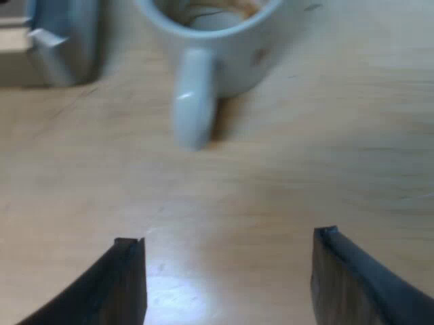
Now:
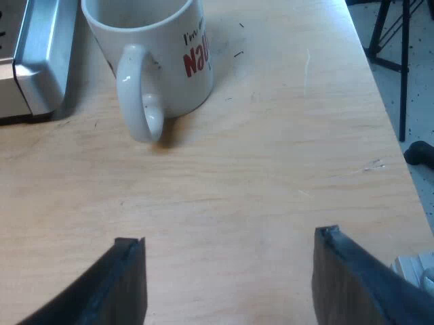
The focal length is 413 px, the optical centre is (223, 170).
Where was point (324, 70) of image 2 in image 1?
[413, 48]
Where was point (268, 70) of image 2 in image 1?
[343, 38]
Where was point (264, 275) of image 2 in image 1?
hidden
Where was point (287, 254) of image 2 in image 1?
hidden
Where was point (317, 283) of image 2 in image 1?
on the gripper
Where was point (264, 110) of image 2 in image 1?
[334, 100]
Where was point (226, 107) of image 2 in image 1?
[288, 90]
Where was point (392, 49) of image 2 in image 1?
out of view
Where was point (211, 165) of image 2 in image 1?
[266, 169]
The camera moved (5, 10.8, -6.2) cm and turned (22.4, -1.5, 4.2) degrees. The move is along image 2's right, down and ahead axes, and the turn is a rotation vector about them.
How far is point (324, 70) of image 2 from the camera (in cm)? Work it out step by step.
In image 1: (413, 48)
Lens distortion: small
Without the rotation = (413, 48) rotated by (-22.4, 1.5, -4.2) degrees = (415, 199)
Parallax in y = 199 - 70 = 129 px
Pixels from centre = 199 - 170 = 29 px
Depth = (focal length * move down - pixels from centre * move ahead) / parallax = (413 * 10.8 - 29 * (-6.2)) / 129 = (4460.4 - (-179.8)) / 129 = 4640.2 / 129 = 36.0 cm
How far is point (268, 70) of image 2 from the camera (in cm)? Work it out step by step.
In image 1: (343, 38)
Lens distortion: small
Without the rotation = (343, 38) rotated by (-22.4, 1.5, -4.2) degrees = (345, 195)
Parallax in y = 195 - 70 = 125 px
Pixels from centre = 195 - 170 = 25 px
Depth = (focal length * move down - pixels from centre * move ahead) / parallax = (413 * 10.8 - 25 * (-6.2)) / 125 = (4460.4 - (-155)) / 125 = 4615.4 / 125 = 36.9 cm
